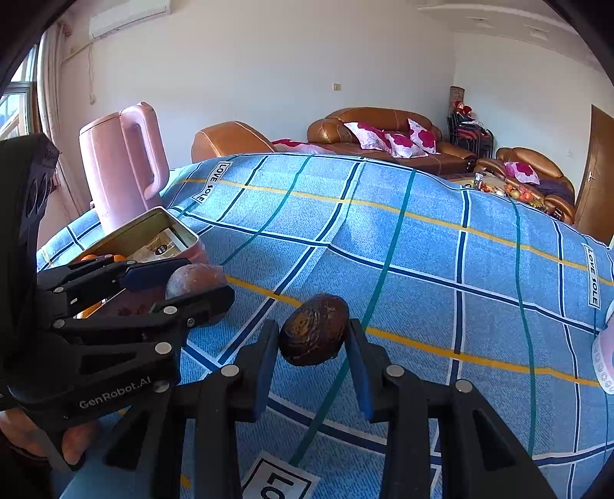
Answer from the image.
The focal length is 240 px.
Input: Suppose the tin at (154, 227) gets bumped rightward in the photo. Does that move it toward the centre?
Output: Yes.
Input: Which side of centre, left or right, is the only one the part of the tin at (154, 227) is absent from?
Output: Right.
